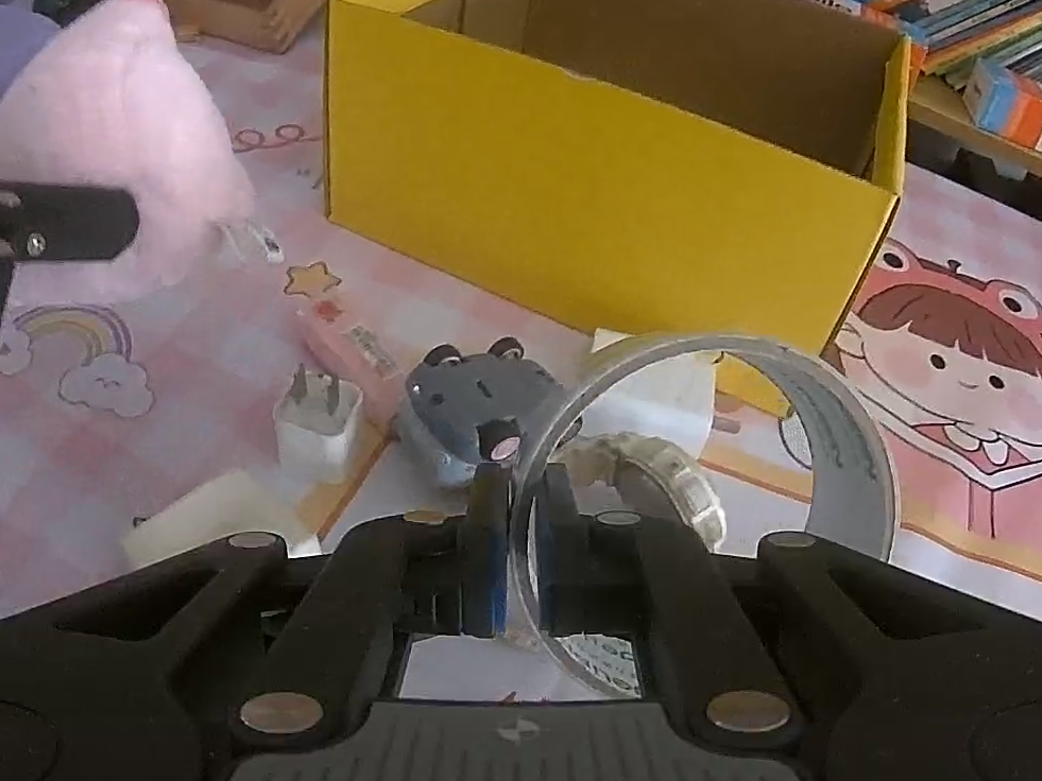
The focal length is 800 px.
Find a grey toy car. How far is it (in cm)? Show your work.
Location: (465, 409)
Endpoints: (417, 457), (525, 354)
Apparent size = sqrt((525 - 417)^2 + (457 - 354)^2) = 149 px
Real size ≈ 5.0 cm
Depth = focal length * real size / apparent size = 800 * 5.0 / 149 = 26.8 cm
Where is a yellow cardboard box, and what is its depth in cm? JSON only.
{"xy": [613, 135], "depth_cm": 28.5}
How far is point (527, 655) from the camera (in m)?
0.23
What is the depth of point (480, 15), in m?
0.44
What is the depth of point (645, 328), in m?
0.33
